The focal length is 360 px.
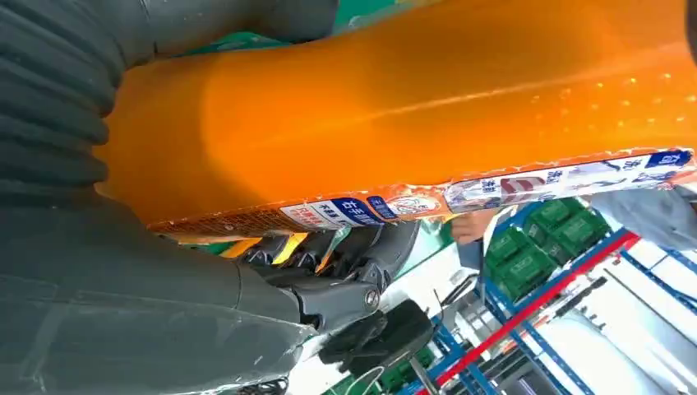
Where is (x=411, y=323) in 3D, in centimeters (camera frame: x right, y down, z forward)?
(17.2, 33.6, 96.5)

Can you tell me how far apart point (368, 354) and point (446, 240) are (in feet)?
1.052

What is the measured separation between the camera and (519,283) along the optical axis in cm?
254.5

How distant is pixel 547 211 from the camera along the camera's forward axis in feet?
9.092

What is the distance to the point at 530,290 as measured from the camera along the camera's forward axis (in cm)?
253.3

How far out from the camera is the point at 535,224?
9.123ft

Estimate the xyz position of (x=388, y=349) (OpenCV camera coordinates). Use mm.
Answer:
(99, 369, 876)

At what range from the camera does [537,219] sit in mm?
2755

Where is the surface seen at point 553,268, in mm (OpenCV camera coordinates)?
(1480, 494, 2543)

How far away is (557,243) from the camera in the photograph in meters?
2.656

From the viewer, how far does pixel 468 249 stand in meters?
0.924

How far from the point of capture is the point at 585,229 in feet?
8.650

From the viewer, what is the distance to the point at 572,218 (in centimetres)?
269.2
